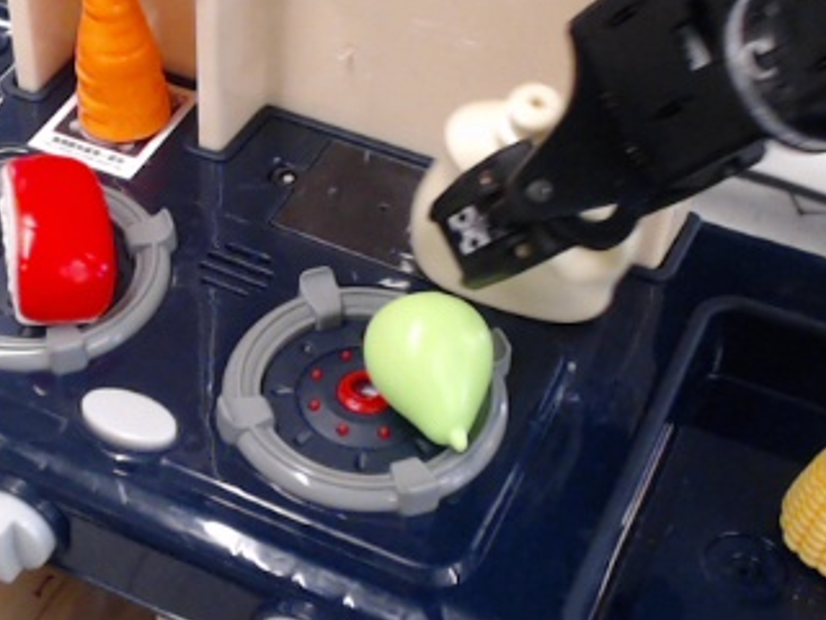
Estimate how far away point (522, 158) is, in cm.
37.5
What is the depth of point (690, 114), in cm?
35.5
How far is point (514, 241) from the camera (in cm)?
38.3
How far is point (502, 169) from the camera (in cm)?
37.6
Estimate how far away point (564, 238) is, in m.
0.374
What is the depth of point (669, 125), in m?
0.362
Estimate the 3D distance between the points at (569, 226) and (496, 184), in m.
0.020
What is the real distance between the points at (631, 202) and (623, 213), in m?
0.005
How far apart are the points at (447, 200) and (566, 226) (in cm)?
3.9
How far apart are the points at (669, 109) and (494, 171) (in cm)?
4.4
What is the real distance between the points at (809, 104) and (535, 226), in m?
0.071
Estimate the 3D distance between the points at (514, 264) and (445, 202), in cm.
2.9
